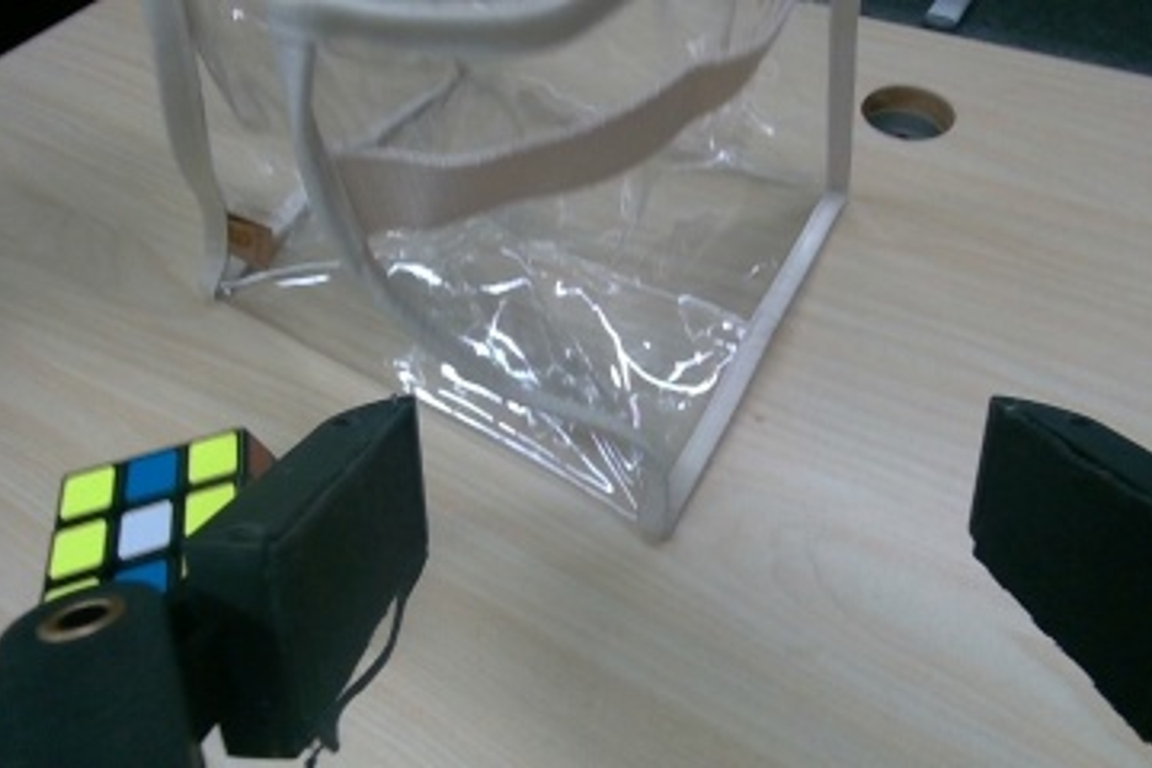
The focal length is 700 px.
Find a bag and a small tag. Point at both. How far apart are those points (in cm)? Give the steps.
Bag: at (481, 126), depth ≈ 38.8 cm
Small tag: at (251, 235), depth ≈ 30.5 cm
Gap in the image plane ≈ 11.4 cm
Depth gap = 38.8 - 30.5 = 8.3 cm
Straight-line distance = √(gap in the image plane² + depth gap²) = √(11.4² + 8.3²) = 14.1 cm
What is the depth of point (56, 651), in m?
0.05
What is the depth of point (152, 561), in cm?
19.5
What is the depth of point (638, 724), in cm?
21.7
